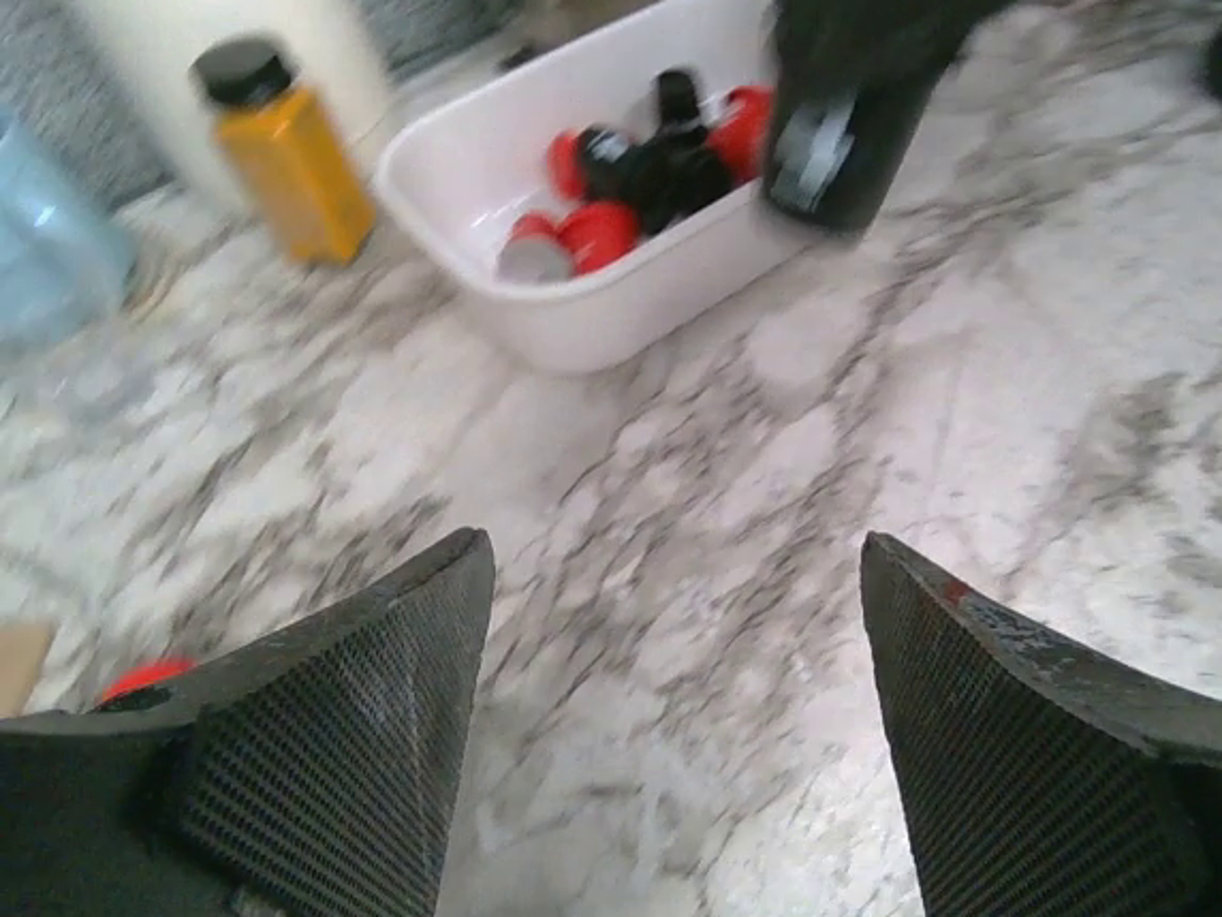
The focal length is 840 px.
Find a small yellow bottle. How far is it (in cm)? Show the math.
Position in the image: (272, 129)
Edge pixels: (240, 174), (332, 128)
Apparent span = √((332 − 240)² + (174 − 128)²) = 103 px
Real span ≈ 4.9 cm
Depth = focal length × real span / apparent span = 840 × 4.9 / 103 = 40.0 cm
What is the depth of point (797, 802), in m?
0.259
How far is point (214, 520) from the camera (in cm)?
35.0
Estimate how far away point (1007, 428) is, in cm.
33.6
